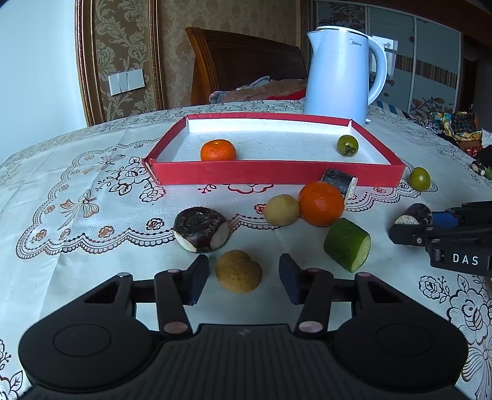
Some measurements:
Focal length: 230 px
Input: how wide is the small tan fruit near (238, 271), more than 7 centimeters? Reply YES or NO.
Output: NO
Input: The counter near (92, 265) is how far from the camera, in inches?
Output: Approx. 6.4 inches
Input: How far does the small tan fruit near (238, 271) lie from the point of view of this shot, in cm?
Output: Approx. 14.1 centimeters
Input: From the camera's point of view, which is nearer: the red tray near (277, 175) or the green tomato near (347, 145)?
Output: The red tray
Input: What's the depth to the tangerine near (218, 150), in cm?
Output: Approx. 26.8 centimeters
